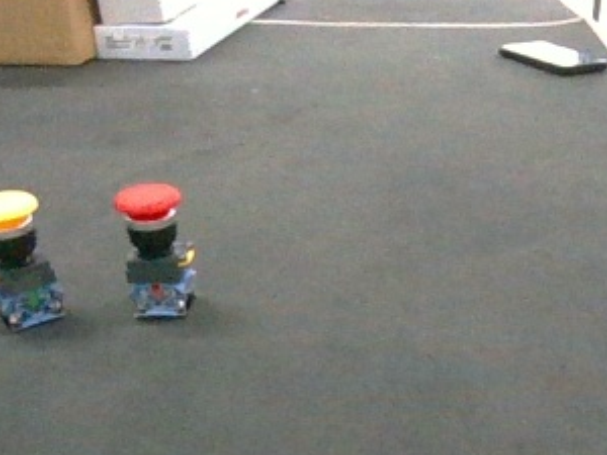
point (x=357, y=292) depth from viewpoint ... 54.8cm.
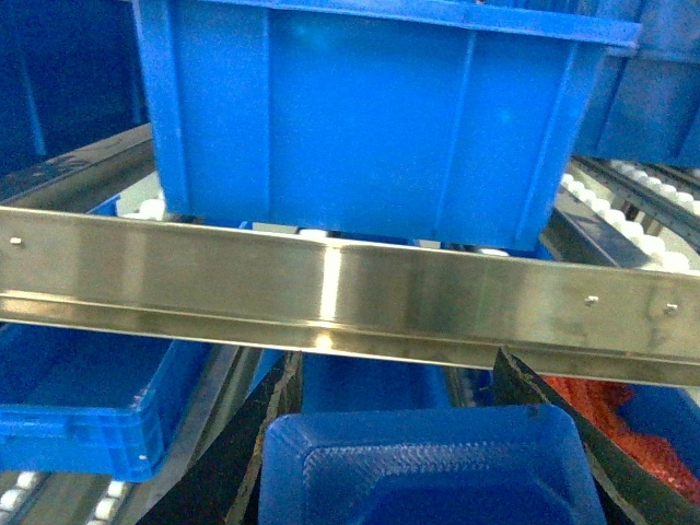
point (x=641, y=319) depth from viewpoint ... 31.6cm.
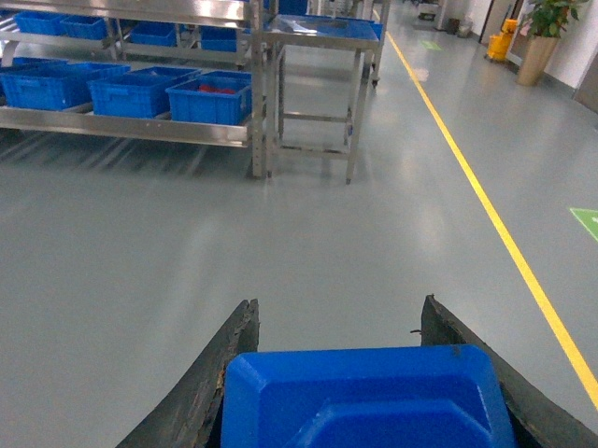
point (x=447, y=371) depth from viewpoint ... 7.3cm.
